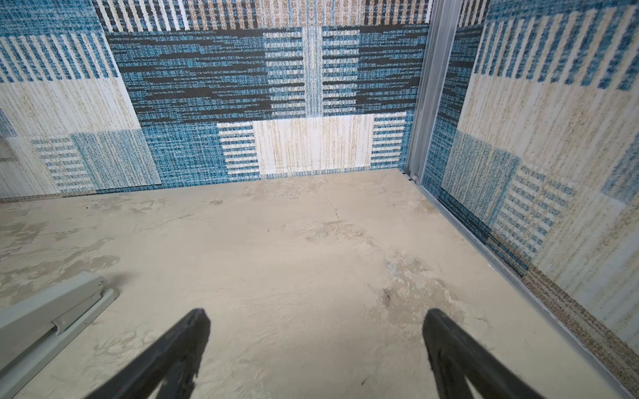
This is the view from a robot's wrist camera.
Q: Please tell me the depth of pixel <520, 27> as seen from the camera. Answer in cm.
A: 27.9 cm, roughly.
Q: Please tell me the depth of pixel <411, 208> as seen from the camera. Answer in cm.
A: 37.4 cm, roughly.
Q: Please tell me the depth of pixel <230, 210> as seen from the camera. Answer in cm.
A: 38.2 cm, roughly.
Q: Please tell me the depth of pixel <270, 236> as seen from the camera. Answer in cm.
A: 32.8 cm, roughly.
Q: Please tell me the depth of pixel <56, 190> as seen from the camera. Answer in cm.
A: 46.1 cm, roughly.
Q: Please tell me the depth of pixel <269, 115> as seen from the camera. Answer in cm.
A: 45.1 cm, roughly.
